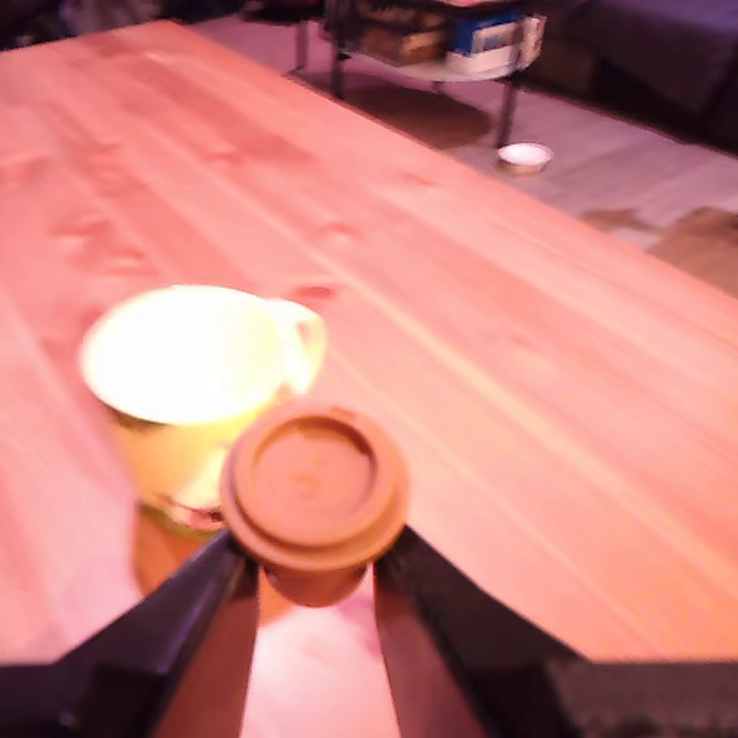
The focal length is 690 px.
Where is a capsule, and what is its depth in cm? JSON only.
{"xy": [317, 494], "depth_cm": 9.8}
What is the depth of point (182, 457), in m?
0.240
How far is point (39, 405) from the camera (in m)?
0.365
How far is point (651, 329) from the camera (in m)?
0.393
